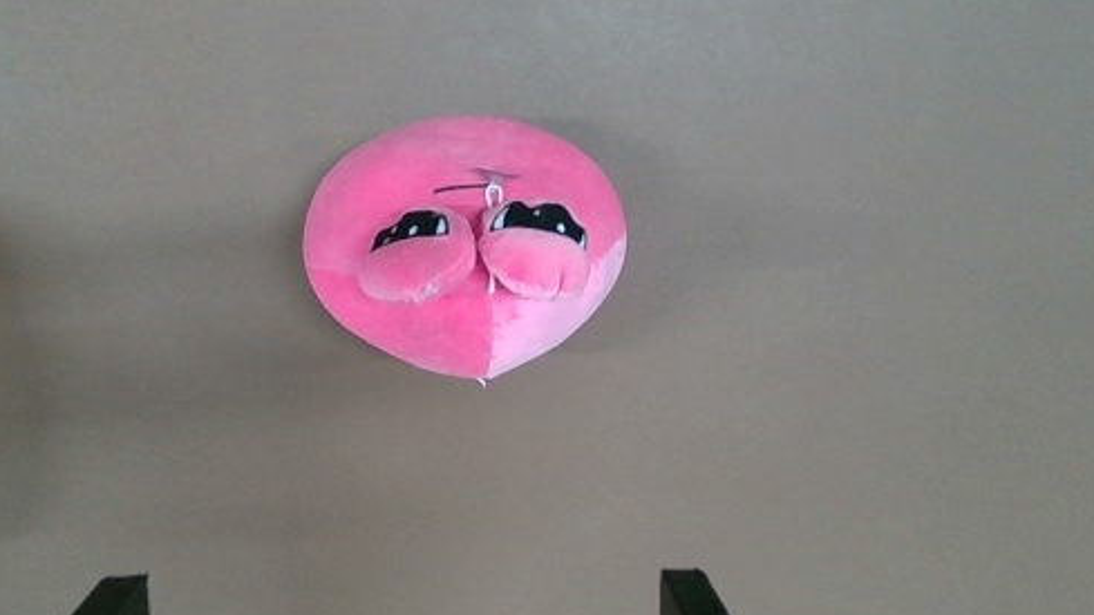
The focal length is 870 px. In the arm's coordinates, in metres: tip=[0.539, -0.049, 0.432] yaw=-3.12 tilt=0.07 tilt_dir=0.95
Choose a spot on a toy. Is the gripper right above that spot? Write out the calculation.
Toy: pixel (464, 267)
Spot straight below the gripper: (461, 291)
Offset right in the picture ≈ 0.003 m
Offset up in the picture ≈ 0.017 m
Picture right, in the arm's axes = (cos(yaw), sin(yaw)) = (cos(-3.12), sin(-3.12)) = (-1.000, -0.022)
Picture up, in the arm's axes = (-sin(yaw), cos(yaw)) = (0.022, -1.000)
Move = offset right × picture right + offset up × picture up = 0.003 × (-1.000, -0.022) + 0.017 × (0.022, -1.000) = (-0.003, -0.017) m
Target = tip + move = (0.539, -0.049) + (-0.003, -0.017) = (0.536, -0.066) m
Distance to move = √((-0.003)² + (-0.017)²) = 0.017 m
Lined up (within 0.02 m)? 0.017 < 0.02, so yes
